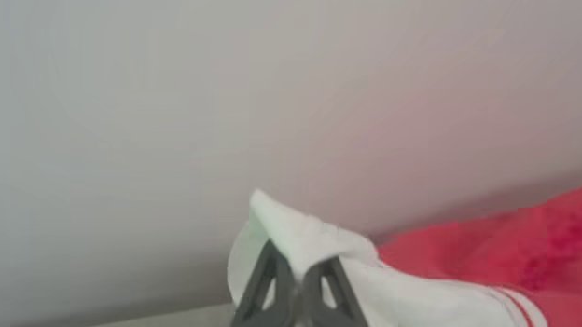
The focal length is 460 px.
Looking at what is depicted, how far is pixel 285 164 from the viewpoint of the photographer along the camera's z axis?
301 mm

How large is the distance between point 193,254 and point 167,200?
0.05 metres

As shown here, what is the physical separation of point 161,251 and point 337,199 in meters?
0.13

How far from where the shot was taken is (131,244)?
12.30 inches

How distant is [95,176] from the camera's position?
28.5 centimetres

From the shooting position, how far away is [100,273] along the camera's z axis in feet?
1.07

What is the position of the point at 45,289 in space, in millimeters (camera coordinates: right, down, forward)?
(-176, 91, 332)

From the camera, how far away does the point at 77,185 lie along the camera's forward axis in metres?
0.28

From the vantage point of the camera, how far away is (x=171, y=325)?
0.28 meters

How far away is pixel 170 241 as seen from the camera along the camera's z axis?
0.32 m

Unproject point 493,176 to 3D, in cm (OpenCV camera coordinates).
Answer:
(14.6, 0.9, 32.2)

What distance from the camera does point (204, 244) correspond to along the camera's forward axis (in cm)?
32.1

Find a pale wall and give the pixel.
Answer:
[84,35]
